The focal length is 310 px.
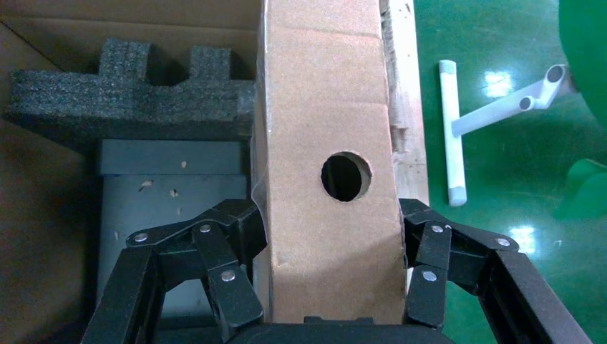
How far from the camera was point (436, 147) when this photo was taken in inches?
44.56

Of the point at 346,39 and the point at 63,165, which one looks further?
the point at 63,165

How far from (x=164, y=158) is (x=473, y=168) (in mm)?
1127

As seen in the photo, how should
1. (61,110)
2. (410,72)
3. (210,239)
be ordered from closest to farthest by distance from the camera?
(210,239)
(61,110)
(410,72)

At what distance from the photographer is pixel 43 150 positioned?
0.315 metres

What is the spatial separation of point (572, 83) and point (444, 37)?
591 millimetres

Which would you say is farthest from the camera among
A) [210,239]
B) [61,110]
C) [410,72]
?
[410,72]

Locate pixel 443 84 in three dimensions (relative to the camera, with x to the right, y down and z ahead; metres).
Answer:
(0.508, -0.337, 1.146)

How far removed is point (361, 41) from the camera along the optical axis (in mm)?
129

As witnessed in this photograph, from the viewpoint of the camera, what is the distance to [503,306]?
0.094m

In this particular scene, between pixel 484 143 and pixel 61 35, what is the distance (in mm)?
1269

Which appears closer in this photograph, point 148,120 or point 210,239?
point 210,239

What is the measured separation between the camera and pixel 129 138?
1.125ft

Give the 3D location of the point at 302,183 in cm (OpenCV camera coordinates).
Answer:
(-0.1, 0.3, 11.4)

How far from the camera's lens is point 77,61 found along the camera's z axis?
12.75 inches

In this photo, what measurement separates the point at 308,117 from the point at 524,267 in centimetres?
8.6

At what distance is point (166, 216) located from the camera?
1.194 ft

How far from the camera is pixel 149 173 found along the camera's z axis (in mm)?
350

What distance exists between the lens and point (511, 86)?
1224mm

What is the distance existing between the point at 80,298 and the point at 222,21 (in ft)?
1.104

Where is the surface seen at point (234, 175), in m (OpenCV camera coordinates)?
(-0.087, 0.000, 0.382)

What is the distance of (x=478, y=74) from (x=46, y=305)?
4.531 ft
